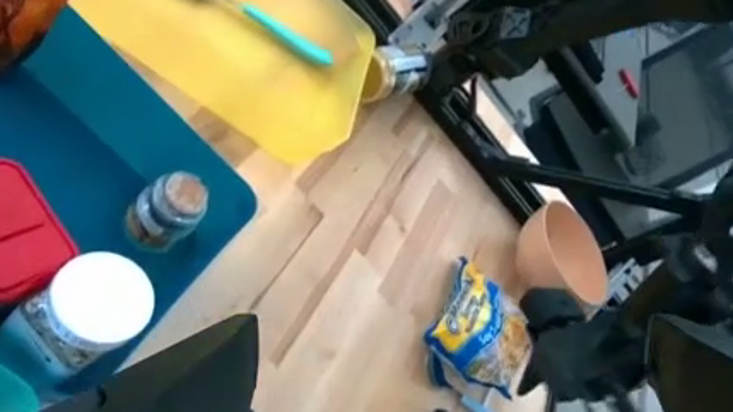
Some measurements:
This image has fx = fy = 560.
### Could the fingertips reach the small spice jar @ (168, 209) by traveling at most 10 centimetres in a straight line? Write 1 for yes and 0 for no.
0

### On screen, must the small spice jar @ (168, 209) move down or up to reach the white-lidded jar @ (91, 310)?
down

### Judging by the photo, is the white-lidded jar @ (91, 310) left of the gripper fingertips or right of them?
left

